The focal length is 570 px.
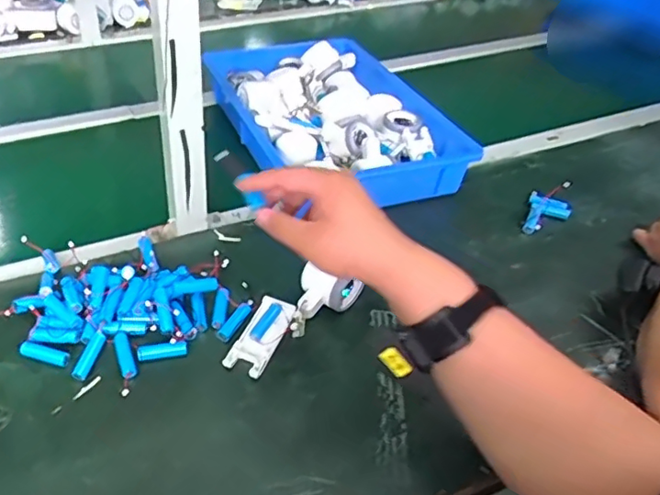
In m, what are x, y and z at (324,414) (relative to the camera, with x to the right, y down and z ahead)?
(-0.007, 0.159, 0.550)

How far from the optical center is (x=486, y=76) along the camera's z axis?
4.583ft

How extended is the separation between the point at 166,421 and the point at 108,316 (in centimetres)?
13.7

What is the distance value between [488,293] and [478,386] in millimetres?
76

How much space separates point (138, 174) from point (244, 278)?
670mm

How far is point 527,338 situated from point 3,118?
1130 mm

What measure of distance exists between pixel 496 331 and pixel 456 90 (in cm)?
115.0

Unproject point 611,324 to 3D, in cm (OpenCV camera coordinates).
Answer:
(30.3, 8.4, 67.0)

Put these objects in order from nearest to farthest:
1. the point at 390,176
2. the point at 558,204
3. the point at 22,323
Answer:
the point at 22,323 < the point at 390,176 < the point at 558,204

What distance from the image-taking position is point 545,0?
159.6 centimetres

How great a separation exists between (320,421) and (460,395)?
13.8 centimetres

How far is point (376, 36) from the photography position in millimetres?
1518

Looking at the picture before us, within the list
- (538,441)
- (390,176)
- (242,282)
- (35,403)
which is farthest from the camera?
(390,176)

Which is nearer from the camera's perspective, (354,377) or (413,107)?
(354,377)

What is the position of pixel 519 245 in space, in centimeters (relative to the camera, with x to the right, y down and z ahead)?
(24.3, -0.2, 78.5)

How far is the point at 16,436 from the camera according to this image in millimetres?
491

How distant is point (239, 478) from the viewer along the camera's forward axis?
1.628ft

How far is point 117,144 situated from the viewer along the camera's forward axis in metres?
1.195

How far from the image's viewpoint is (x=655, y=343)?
2.065 ft

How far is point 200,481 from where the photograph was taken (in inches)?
19.17

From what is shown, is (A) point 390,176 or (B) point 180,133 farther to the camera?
(A) point 390,176

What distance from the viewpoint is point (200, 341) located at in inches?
23.60

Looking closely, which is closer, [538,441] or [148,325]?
[538,441]
